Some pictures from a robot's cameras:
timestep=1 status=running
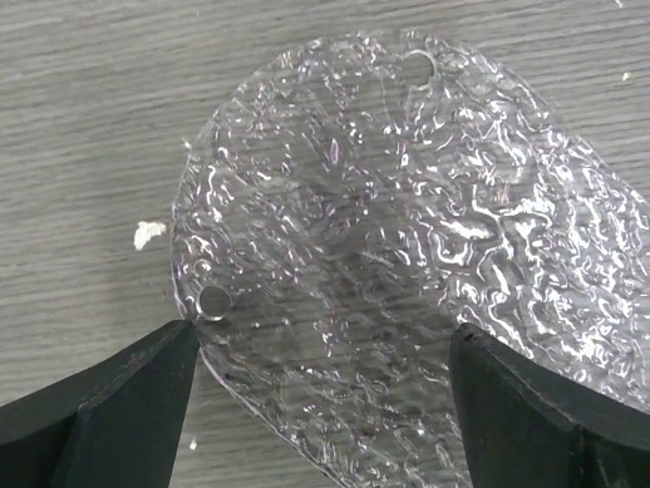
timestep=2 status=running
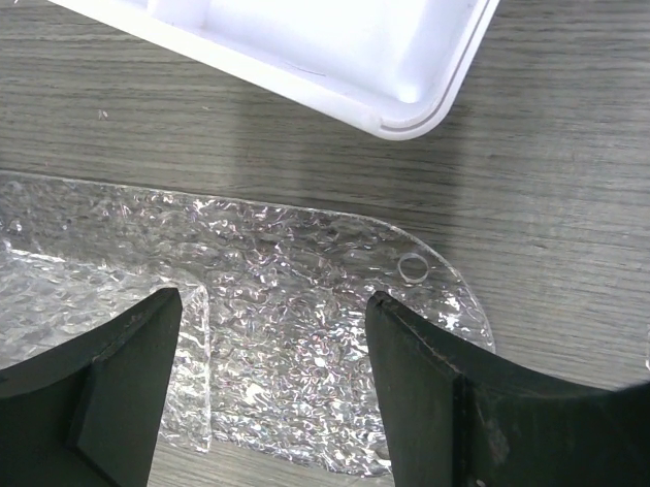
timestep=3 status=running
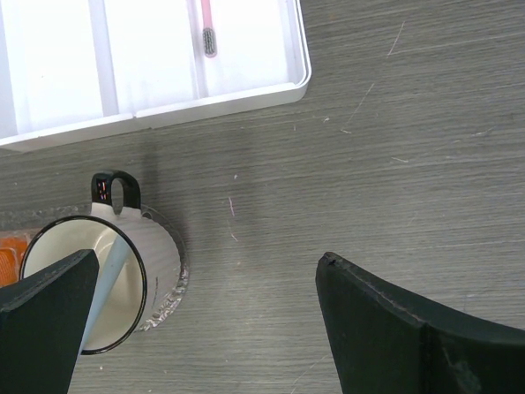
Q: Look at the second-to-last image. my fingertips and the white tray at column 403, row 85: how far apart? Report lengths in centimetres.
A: The white tray at column 403, row 85 is 8.0 centimeters away.
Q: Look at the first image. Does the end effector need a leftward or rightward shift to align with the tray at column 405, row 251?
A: My answer: right.
